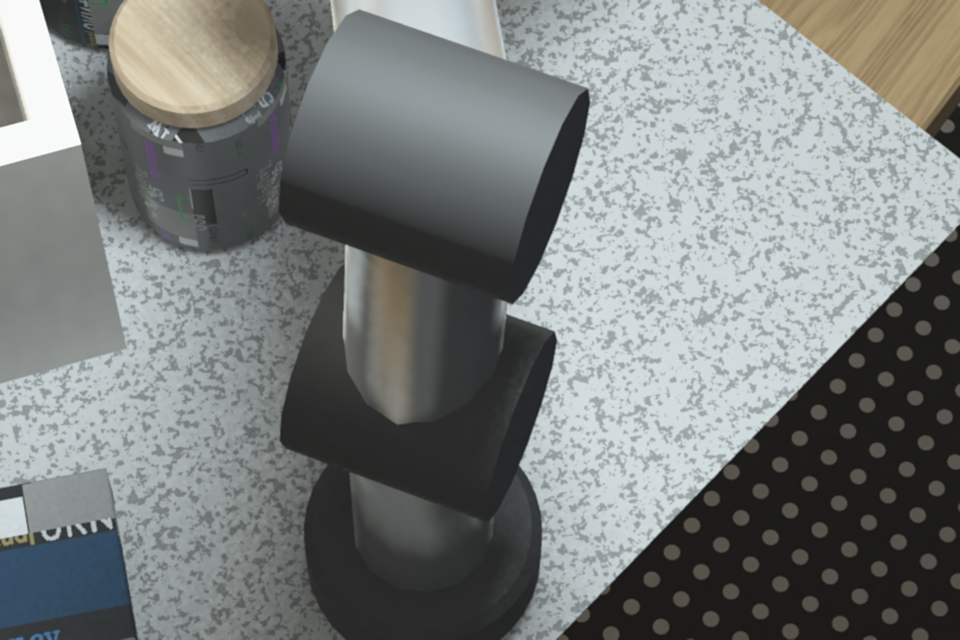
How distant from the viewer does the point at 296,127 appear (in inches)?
36.83

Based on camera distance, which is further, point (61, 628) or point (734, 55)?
point (734, 55)

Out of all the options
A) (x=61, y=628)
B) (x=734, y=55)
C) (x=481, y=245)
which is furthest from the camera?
(x=734, y=55)

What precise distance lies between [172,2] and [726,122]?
0.24m

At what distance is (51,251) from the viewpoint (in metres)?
1.17

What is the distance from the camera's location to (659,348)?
1263mm

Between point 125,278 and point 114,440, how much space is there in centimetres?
6.8

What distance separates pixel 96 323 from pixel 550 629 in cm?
20.6

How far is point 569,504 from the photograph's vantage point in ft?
4.06

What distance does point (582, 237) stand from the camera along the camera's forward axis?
1.28 m

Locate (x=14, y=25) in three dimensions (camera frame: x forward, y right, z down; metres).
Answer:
(1.126, -0.160, -0.101)

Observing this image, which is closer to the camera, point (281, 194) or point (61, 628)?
point (281, 194)

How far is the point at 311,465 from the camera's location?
48.91 inches

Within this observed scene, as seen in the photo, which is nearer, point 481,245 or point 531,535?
point 481,245

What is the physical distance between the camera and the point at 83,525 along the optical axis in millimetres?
1202

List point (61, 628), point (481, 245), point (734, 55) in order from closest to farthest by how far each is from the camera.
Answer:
point (481, 245) < point (61, 628) < point (734, 55)

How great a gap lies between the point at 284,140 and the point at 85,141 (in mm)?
104

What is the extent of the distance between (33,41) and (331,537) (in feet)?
0.70

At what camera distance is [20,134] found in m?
1.11

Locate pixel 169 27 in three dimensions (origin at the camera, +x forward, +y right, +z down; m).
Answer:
(1.189, -0.113, -0.106)

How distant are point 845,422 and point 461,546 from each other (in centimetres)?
106.8

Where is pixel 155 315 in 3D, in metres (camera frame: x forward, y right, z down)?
(1.268, -0.126, -0.002)

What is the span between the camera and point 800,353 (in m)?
1.26
